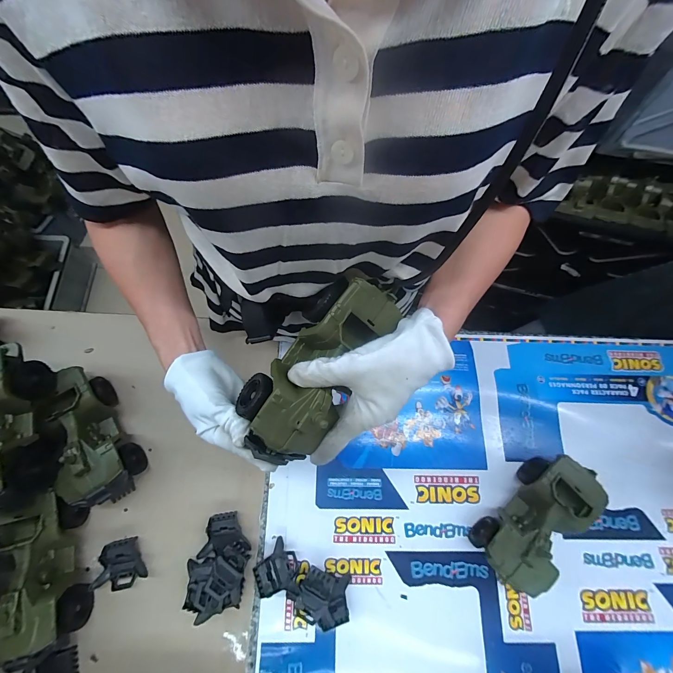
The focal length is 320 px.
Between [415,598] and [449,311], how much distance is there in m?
0.399

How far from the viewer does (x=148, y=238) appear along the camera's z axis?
0.342m

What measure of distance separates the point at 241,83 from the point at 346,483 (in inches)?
18.39

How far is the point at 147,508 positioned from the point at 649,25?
65.6 cm

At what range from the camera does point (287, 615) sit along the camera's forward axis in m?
0.417

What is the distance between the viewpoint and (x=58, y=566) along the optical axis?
40.0 centimetres

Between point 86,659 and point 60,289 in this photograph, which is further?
point 60,289

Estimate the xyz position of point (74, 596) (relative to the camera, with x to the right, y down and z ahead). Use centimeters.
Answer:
(-31.6, 31.4, 38.5)

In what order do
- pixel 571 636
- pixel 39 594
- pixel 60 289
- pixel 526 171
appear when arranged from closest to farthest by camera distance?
pixel 526 171 < pixel 39 594 < pixel 571 636 < pixel 60 289

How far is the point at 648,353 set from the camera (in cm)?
54.6

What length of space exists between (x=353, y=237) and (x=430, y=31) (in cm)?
11.5

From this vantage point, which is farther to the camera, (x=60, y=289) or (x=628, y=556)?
(x=60, y=289)

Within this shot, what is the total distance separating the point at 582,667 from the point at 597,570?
0.381 feet

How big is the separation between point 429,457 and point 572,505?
0.182m

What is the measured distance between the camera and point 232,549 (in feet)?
1.388

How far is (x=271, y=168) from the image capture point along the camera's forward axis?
0.188 m

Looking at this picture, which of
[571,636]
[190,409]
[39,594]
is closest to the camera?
[190,409]

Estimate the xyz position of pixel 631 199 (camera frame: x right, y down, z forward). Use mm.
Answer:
(670, -312, 725)

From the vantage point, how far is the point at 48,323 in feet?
1.702

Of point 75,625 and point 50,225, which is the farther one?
point 50,225

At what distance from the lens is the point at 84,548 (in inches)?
16.61

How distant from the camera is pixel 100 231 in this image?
321 mm

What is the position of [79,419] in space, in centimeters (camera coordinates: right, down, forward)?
(-34.5, 11.1, 42.8)
